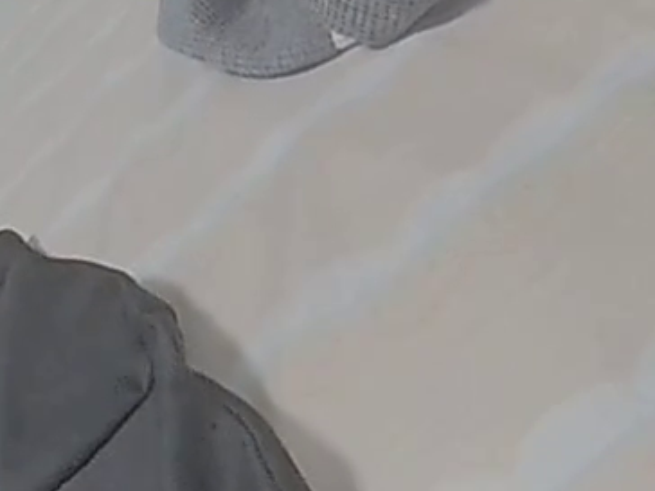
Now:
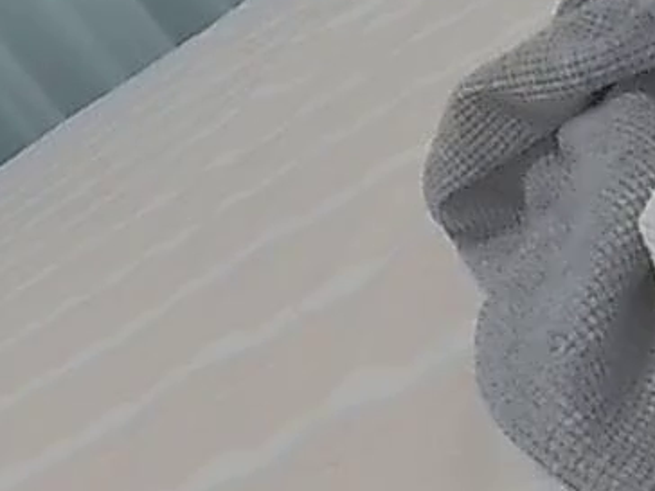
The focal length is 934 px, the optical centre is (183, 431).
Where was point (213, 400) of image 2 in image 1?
[31, 122]
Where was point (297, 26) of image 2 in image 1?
out of view
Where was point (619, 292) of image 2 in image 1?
out of view
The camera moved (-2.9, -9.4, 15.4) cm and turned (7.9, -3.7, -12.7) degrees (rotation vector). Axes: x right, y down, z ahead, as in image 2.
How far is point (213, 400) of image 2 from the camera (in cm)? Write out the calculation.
Match in image 1: (31, 122)
Lens distortion: too large to triangulate
Estimated depth: about 34.0 cm
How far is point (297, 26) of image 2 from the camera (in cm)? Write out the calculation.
Match in image 1: out of view, so can't triangulate
Estimated depth: about 72.5 cm
